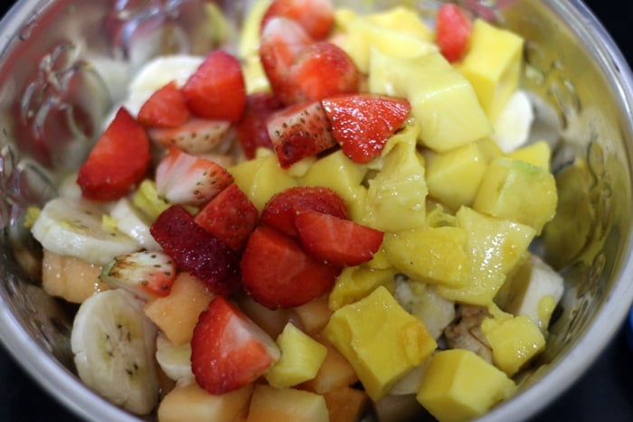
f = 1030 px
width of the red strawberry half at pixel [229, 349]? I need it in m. 0.024
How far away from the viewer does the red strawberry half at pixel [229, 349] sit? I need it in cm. 26.2
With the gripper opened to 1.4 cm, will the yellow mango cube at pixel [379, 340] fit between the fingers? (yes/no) No.
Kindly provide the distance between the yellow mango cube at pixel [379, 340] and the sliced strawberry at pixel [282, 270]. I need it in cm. 3.2
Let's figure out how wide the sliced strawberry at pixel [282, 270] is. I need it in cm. 2.5
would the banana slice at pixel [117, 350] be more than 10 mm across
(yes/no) Yes.
